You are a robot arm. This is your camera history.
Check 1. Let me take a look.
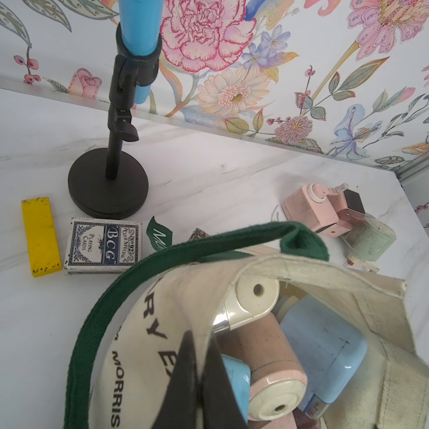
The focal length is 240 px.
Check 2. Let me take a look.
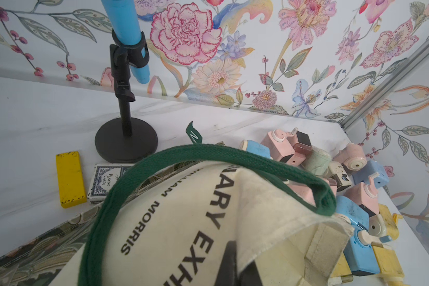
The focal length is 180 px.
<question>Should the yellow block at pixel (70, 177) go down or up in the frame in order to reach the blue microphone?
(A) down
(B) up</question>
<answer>B</answer>
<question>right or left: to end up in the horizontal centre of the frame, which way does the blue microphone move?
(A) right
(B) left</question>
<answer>A</answer>
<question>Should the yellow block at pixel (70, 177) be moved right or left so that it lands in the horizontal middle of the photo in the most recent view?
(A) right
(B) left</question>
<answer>A</answer>
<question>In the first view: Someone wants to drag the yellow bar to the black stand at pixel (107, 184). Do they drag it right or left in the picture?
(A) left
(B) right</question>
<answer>B</answer>
